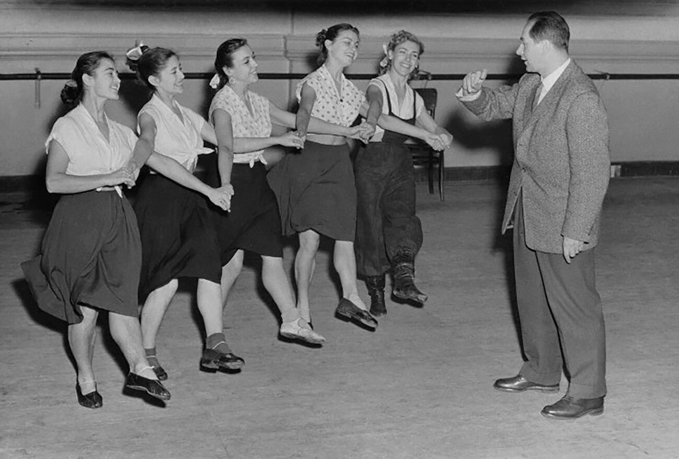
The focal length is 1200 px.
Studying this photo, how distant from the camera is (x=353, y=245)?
6.61 metres

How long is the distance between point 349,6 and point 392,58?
3.98 metres

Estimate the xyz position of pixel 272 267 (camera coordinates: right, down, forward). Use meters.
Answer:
(-0.33, 0.19, 5.80)

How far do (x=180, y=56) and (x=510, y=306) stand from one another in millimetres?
4272

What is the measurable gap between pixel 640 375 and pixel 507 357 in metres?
0.65

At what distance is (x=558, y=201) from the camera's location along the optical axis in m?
5.01

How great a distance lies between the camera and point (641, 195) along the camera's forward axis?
34.3 feet

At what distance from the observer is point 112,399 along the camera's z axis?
5309mm

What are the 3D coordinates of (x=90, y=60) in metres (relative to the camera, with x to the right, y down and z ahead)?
(-1.05, -0.72, 5.07)

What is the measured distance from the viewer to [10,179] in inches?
389

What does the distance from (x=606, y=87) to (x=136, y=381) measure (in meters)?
7.31

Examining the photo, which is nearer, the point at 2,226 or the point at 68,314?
the point at 68,314

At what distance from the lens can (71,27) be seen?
31.9 feet

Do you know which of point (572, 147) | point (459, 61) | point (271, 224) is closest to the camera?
point (572, 147)

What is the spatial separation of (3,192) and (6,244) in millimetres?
1853

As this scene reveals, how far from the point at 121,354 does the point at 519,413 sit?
6.60ft

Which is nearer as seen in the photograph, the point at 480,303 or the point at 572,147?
the point at 572,147

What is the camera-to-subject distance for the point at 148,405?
5.24m

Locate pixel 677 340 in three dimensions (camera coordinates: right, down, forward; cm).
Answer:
(178, 58, 631)

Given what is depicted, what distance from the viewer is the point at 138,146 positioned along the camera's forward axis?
518 cm

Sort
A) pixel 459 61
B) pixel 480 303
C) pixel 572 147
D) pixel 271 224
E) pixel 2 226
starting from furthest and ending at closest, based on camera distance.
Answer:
pixel 459 61, pixel 2 226, pixel 480 303, pixel 271 224, pixel 572 147

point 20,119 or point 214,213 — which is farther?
point 20,119

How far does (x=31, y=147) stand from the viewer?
983 centimetres
